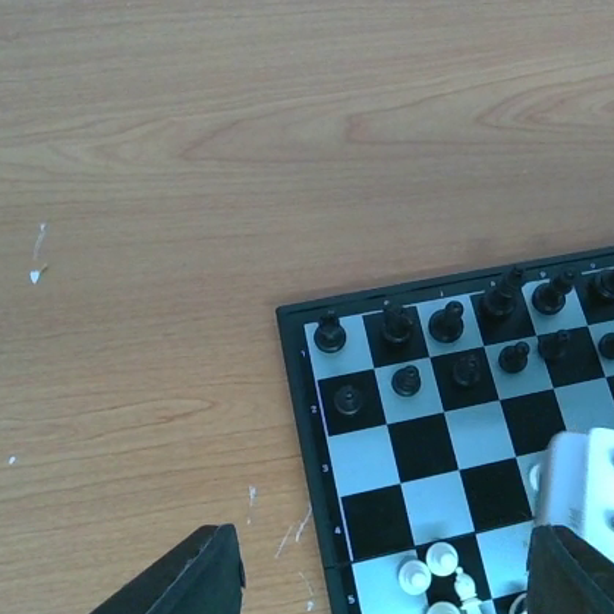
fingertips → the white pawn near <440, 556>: 19.9 cm
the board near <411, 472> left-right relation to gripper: right
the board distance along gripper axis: 17.3 cm
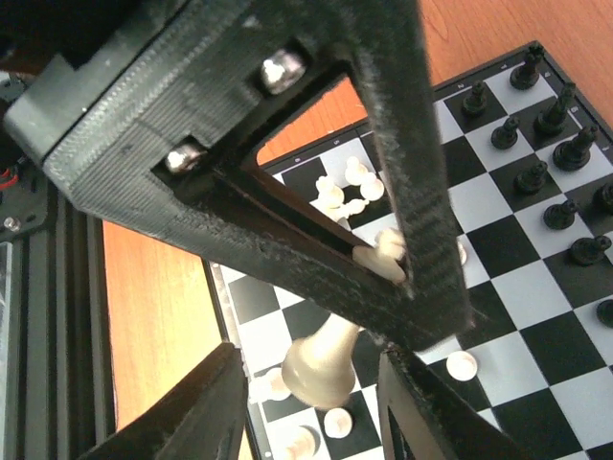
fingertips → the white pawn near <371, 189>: 17.2 cm
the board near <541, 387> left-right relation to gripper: right
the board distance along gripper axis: 7.5 cm
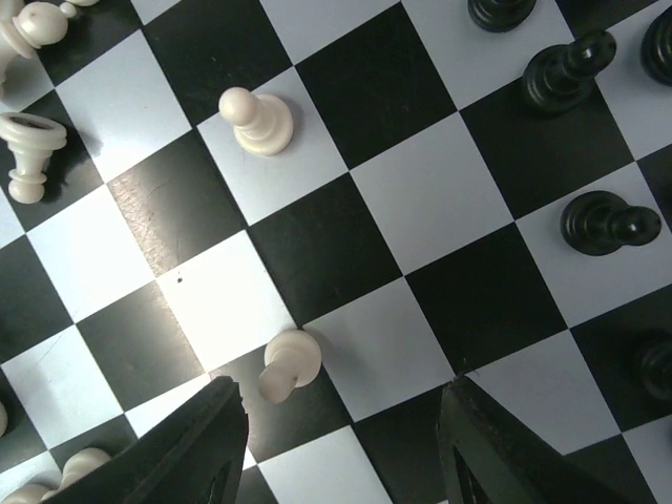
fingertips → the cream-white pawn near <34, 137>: 10.4 cm
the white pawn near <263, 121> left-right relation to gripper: left
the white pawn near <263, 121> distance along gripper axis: 3.0 cm
